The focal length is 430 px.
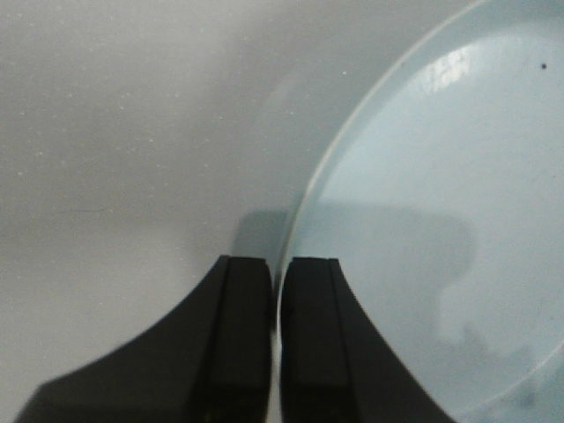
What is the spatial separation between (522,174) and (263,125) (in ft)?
0.317

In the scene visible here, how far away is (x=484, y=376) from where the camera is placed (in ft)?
0.612

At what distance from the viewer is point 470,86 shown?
0.141 metres

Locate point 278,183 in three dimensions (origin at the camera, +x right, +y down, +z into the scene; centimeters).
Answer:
(-0.2, -0.3, 15.4)

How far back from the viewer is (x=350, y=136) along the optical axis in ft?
0.439

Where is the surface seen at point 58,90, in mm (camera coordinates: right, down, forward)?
(-68, -31, 131)

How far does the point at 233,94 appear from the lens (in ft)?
0.468

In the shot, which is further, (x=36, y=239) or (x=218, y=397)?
(x=36, y=239)

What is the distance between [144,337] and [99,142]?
8.0 centimetres

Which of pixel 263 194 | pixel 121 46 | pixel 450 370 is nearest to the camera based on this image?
pixel 121 46

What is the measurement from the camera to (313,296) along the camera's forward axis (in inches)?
3.78

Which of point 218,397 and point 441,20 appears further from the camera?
point 441,20

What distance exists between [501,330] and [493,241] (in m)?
0.044

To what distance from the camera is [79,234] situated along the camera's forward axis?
0.474 ft

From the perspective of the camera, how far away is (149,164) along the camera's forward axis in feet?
0.470

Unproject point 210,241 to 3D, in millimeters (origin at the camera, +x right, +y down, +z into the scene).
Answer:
(-26, 18, 155)

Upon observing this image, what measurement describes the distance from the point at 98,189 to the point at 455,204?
0.122 m

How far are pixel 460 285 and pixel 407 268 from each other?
0.027m

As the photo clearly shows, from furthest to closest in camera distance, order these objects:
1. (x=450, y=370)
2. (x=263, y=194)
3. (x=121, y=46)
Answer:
1. (x=450, y=370)
2. (x=263, y=194)
3. (x=121, y=46)

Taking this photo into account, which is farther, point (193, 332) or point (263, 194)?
point (263, 194)

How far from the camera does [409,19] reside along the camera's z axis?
0.147 m

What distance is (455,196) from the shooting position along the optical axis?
0.502ft

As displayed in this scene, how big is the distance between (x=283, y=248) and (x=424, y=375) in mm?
89
